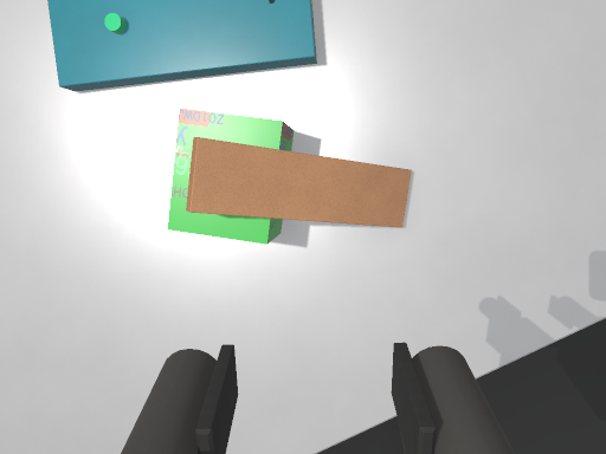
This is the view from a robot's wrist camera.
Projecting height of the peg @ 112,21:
0.8 centimetres
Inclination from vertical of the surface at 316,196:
55°
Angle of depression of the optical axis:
82°
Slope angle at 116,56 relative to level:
0°
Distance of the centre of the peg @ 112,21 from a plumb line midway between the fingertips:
21.4 centimetres
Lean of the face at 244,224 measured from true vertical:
90°
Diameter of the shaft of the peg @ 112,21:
1.2 centimetres
